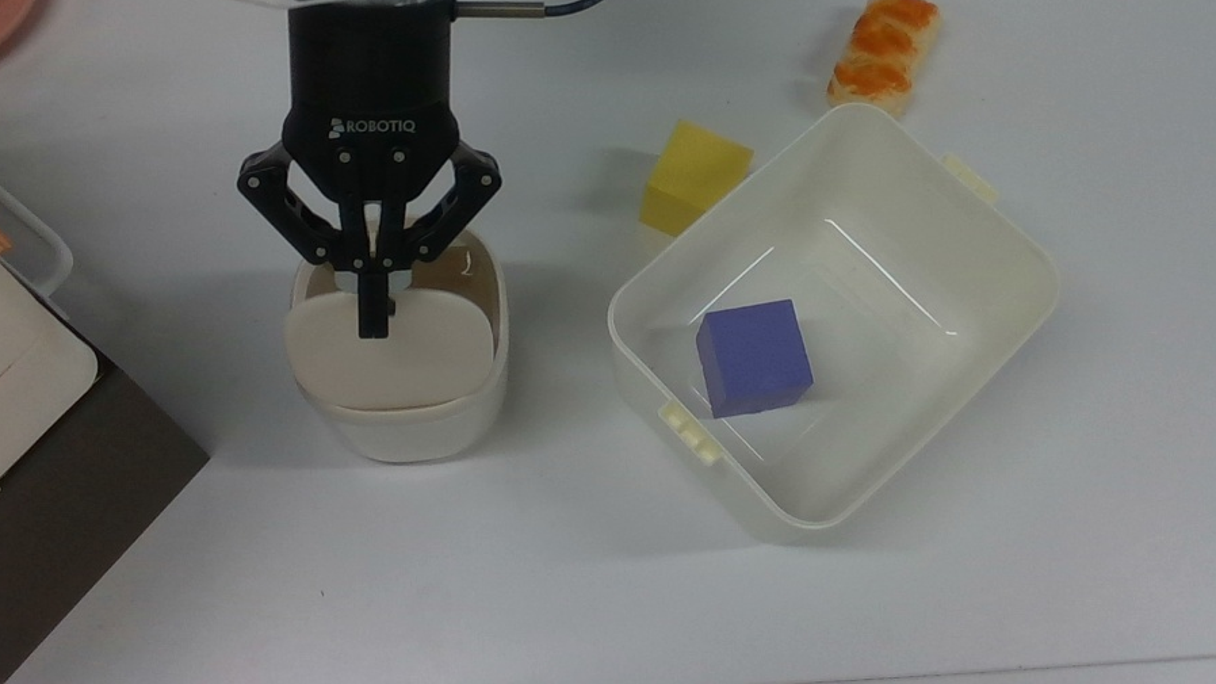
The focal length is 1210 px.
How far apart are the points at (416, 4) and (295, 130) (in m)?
0.083
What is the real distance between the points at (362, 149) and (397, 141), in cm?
1.7
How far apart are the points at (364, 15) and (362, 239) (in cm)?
11.8
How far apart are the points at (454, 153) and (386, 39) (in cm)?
7.8
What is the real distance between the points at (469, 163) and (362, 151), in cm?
5.3
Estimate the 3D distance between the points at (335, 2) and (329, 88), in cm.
5.1
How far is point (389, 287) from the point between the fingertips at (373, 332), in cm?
3.0
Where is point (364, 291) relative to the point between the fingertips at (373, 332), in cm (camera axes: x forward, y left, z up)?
-2.0, 0.1, 2.2
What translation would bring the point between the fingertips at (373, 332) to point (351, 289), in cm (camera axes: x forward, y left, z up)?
-1.8, 0.8, 2.4
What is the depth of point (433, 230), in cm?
59.3
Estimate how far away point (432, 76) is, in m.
0.553
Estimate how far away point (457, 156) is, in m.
0.589
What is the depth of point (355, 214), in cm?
57.9
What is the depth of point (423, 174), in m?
0.583
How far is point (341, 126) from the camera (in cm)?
56.8
